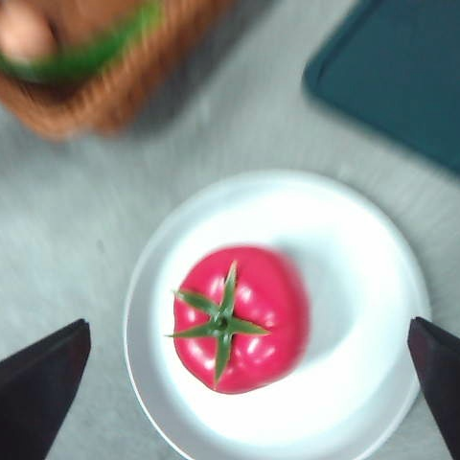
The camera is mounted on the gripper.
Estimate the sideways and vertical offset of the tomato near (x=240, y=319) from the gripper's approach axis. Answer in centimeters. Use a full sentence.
The in-plane displacement from the gripper axis to the tomato near (x=240, y=319) amounts to 0.5cm left and 4.8cm down.
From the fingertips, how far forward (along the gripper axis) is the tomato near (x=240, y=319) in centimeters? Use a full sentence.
Along the gripper's pointing direction, the tomato near (x=240, y=319) lies ahead of the fingertips by 8.0cm.
